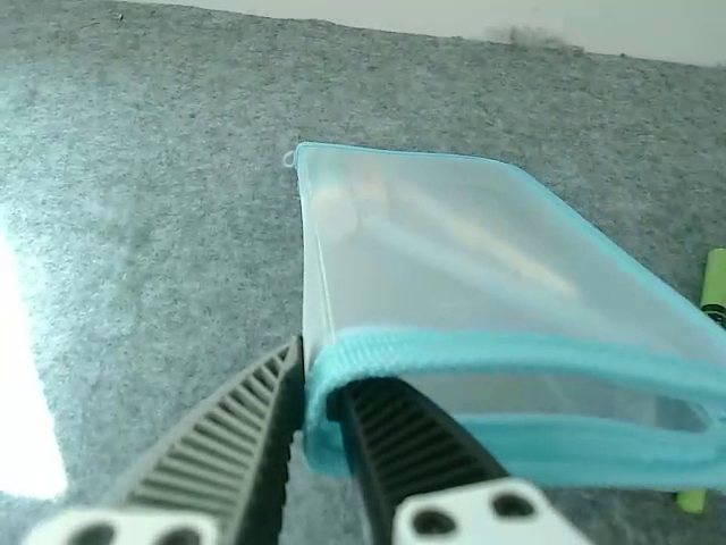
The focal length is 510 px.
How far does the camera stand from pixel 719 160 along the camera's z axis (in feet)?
1.059

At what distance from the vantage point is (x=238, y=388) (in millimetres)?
108

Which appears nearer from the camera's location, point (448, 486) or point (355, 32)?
point (448, 486)

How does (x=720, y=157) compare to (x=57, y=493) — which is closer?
(x=57, y=493)

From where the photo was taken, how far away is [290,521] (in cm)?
19.3

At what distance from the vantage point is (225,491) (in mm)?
81

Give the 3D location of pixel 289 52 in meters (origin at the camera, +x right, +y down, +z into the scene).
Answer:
(-0.053, -0.164, 0.382)

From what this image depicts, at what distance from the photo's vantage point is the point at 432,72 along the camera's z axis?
1.225 ft

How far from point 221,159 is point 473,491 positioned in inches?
10.84

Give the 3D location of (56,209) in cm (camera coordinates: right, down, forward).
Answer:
(-16.8, -3.6, 28.3)

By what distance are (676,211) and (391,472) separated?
283 millimetres

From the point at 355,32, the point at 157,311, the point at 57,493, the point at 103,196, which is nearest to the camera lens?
the point at 57,493

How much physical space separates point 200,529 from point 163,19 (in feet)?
1.405

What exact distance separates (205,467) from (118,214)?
0.763 ft

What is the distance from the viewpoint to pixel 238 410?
10.1 cm

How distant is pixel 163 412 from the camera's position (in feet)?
0.709

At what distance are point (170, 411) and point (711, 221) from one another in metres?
0.302

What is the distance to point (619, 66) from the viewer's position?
38.2cm

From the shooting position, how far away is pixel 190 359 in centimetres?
23.1

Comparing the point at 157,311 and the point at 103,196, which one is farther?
the point at 103,196

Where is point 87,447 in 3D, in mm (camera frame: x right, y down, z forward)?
(-110, 70, 207)

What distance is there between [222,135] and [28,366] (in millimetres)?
171

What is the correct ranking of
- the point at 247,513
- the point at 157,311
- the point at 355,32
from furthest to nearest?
1. the point at 355,32
2. the point at 157,311
3. the point at 247,513
